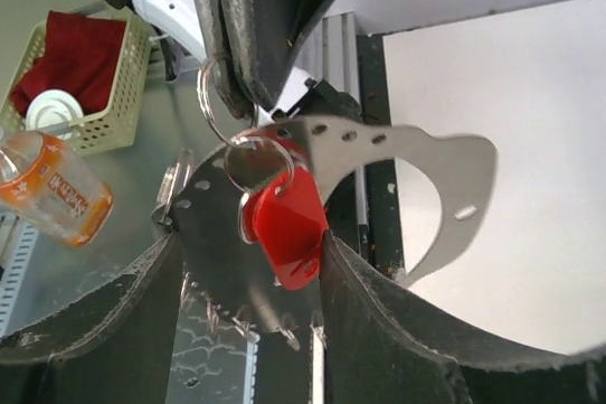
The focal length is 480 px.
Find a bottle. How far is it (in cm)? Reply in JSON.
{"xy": [41, 179], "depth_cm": 55.0}
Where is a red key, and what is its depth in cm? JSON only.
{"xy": [287, 214], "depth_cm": 12.6}
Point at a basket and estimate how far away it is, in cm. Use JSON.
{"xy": [106, 127], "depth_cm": 69.1}
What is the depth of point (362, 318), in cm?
9.3
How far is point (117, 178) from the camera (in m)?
0.701
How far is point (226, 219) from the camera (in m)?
0.129
